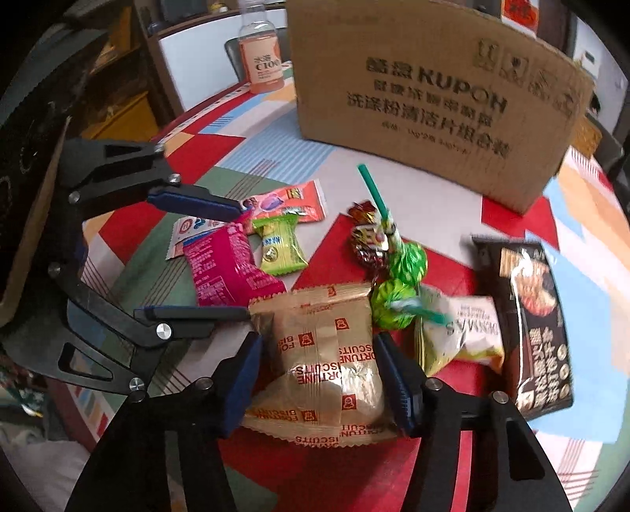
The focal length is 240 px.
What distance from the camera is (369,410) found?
7.7 cm

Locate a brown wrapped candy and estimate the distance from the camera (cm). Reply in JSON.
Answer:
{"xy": [365, 236], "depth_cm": 13.4}

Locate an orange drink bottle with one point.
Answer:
(262,54)

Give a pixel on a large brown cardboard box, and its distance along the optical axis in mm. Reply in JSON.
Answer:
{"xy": [425, 91], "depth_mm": 121}

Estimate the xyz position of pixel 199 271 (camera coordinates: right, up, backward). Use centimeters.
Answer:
(-6.6, 0.0, -12.4)

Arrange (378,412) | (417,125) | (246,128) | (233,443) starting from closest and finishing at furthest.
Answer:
1. (378,412)
2. (233,443)
3. (417,125)
4. (246,128)

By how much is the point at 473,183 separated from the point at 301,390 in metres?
0.199

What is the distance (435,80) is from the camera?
110mm

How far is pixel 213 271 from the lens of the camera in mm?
121

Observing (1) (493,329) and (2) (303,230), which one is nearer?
(1) (493,329)

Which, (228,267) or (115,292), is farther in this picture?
(115,292)

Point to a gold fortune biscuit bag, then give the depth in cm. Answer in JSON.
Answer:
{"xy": [326, 355], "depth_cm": 8.8}

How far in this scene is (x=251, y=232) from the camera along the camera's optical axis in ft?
0.517

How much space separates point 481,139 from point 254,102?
0.319 meters

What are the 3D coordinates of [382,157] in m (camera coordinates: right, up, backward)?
(0.059, 0.104, -0.198)

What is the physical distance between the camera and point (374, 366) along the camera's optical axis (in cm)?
8.8

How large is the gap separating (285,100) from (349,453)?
39.8cm

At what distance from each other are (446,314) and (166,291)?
17.4 centimetres

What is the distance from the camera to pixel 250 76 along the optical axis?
0.296 metres

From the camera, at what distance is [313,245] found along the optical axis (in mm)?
157

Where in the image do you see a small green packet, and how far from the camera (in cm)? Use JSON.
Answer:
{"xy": [280, 248], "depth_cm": 14.3}

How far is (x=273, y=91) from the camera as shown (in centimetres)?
31.9

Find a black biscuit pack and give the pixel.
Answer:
(532,315)
